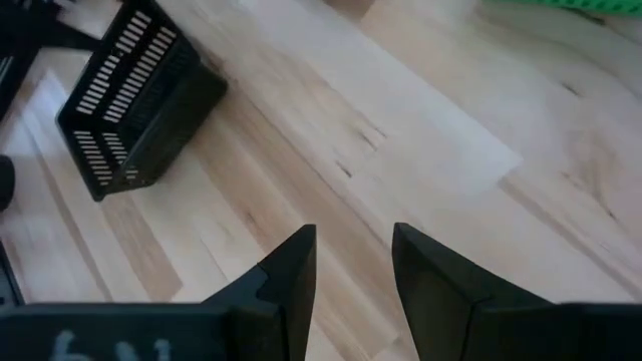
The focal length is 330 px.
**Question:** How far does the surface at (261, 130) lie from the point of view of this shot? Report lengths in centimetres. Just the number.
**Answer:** 28.3

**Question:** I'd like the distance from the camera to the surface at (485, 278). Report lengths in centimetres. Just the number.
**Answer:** 6.7

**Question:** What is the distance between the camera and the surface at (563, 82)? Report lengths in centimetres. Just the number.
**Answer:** 19.3

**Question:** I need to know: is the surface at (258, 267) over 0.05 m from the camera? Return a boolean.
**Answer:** true

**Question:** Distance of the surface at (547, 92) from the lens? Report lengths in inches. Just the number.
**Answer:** 7.7

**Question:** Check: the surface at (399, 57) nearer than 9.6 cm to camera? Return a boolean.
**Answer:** false

